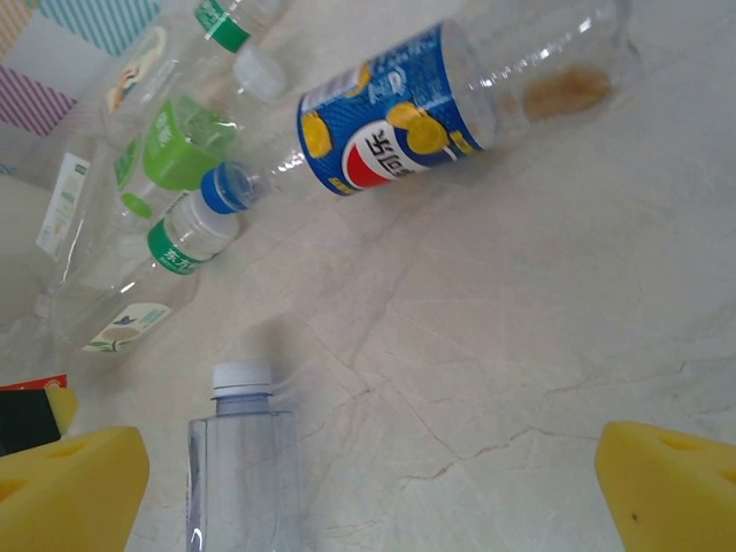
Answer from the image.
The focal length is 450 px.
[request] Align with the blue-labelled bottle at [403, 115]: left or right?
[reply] Right.
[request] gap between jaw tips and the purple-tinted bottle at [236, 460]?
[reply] About 15.3 centimetres.
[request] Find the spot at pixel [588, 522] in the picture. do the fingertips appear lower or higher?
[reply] Higher.
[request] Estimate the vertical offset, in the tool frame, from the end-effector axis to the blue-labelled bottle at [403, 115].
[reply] 5.0 centimetres up.
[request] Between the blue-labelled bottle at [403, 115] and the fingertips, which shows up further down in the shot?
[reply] The fingertips.
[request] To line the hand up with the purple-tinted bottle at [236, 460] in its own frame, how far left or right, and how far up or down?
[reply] 6.4 centimetres left, then 10.6 centimetres down.
